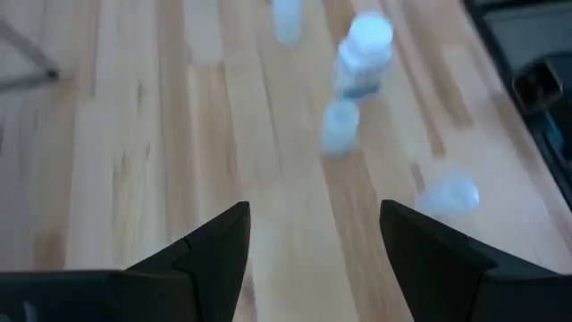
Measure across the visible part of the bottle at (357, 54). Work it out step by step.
True span ≈ 4.9 cm
Opposite edges: (338, 52), (389, 60)
Span in pixels = sqrt((389 - 338)^2 + (60 - 52)^2) = 52 px
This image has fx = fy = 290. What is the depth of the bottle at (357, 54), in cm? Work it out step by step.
Depth = focal length * true span / span in pixels = 290 * 4.9 / 52 = 27.3 cm
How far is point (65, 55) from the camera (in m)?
0.36
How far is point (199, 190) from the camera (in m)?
0.30
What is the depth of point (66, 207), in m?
0.29
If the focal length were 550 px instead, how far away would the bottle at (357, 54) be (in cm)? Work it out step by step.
Depth = focal length * true span / span in pixels = 550 * 4.9 / 52 = 51.8 cm
